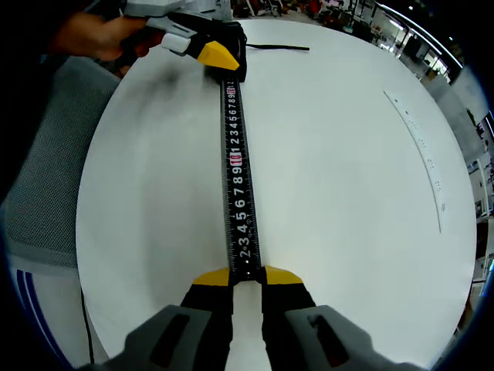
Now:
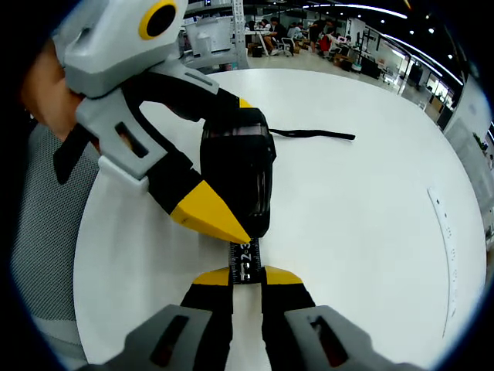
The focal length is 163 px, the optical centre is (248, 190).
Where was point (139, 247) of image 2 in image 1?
[157, 107]
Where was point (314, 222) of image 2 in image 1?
[276, 79]
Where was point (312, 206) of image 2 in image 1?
[275, 74]
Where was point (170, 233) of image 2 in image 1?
[182, 93]
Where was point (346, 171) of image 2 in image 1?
[301, 64]
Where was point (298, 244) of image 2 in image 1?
[266, 86]
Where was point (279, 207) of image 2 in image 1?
[253, 74]
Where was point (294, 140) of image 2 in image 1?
[264, 51]
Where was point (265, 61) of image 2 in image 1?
[250, 21]
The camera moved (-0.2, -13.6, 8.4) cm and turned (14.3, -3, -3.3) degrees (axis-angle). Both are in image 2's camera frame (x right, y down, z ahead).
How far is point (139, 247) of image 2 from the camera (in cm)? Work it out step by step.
Same point in image 1: (157, 107)
Lens distortion: too large to triangulate
Depth by eye: about 13.5 cm
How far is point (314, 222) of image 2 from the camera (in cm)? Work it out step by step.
Same point in image 1: (276, 79)
Lens distortion: too large to triangulate
Depth by eye: about 14.3 cm
